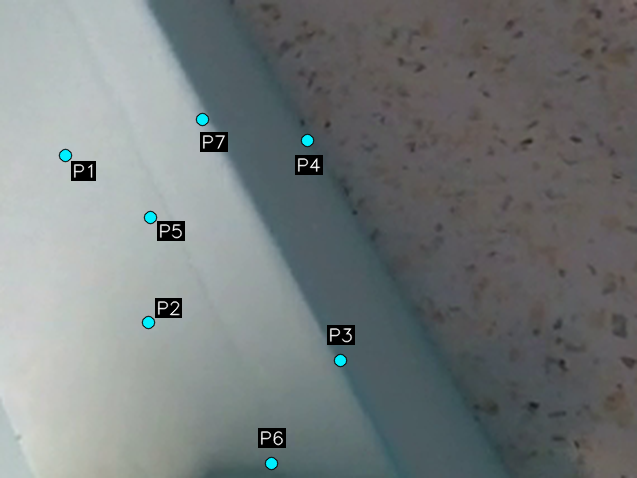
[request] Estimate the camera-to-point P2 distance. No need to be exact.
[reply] 10 cm
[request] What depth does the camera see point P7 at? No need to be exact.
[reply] 11 cm
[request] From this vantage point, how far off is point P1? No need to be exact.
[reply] 11 cm
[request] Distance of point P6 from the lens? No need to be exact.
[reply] 10 cm
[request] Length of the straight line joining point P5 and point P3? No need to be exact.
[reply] 3 cm
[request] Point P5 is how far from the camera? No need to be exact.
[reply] 11 cm
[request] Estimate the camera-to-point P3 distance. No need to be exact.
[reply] 10 cm
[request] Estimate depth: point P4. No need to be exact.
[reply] 21 cm
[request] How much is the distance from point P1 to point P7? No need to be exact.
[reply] 2 cm
